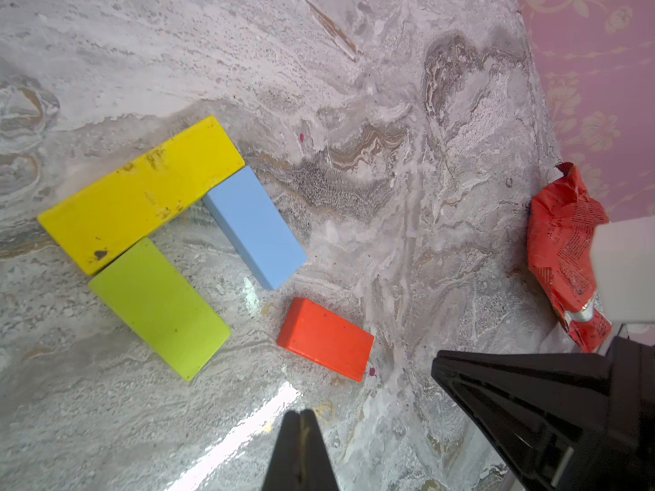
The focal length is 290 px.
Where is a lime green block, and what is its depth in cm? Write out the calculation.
Pixel: (159, 308)
Endpoints: (116, 259), (211, 358)
Apparent size = sqrt((211 - 116)**2 + (358 - 259)**2) = 137 px
Physical size ~ 6.0 cm
Distance from the camera = focal length * physical size / apparent size = 290 * 6.0 / 137 = 12.7 cm
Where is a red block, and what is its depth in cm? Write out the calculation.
Pixel: (325, 337)
Endpoints: (317, 363), (338, 316)
Apparent size = sqrt((338 - 317)**2 + (363 - 316)**2) = 51 px
Physical size ~ 2.9 cm
Distance from the camera = focal length * physical size / apparent size = 290 * 2.9 / 51 = 16.5 cm
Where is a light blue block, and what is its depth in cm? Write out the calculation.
Pixel: (253, 226)
Endpoints: (224, 181), (289, 277)
Apparent size = sqrt((289 - 224)**2 + (277 - 181)**2) = 116 px
Physical size ~ 6.0 cm
Distance from the camera = focal length * physical size / apparent size = 290 * 6.0 / 116 = 15.0 cm
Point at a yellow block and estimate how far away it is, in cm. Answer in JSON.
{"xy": [140, 194], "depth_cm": 13.4}
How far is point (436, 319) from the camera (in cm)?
25.0
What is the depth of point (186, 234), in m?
0.156
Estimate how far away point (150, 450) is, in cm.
14.2
